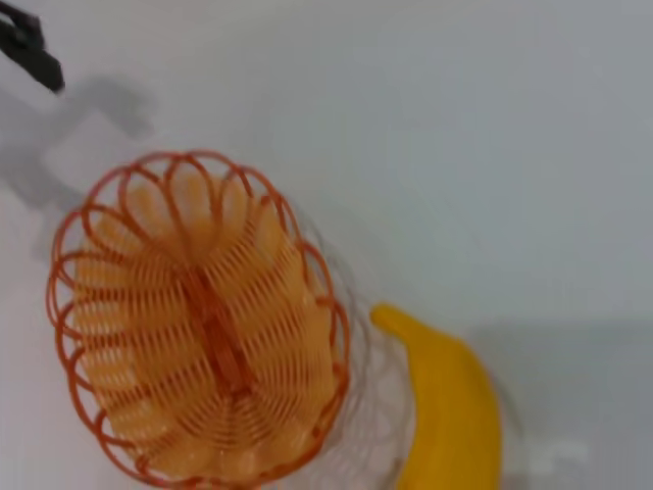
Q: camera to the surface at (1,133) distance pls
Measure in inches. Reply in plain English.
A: I'd say 17.0 inches.
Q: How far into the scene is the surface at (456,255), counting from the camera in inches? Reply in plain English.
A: Around 13.2 inches.
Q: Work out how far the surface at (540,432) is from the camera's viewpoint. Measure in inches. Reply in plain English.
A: It's about 11.2 inches away.
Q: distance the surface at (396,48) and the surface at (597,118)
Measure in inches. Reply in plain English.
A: Roughly 5.4 inches.
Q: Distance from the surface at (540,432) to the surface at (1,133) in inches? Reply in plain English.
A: approx 15.4 inches
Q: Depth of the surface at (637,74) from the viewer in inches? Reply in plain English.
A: 14.9 inches from the camera.
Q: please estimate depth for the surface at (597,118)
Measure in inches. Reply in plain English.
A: Maybe 14.4 inches.
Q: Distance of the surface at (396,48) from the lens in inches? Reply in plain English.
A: Close to 16.6 inches.
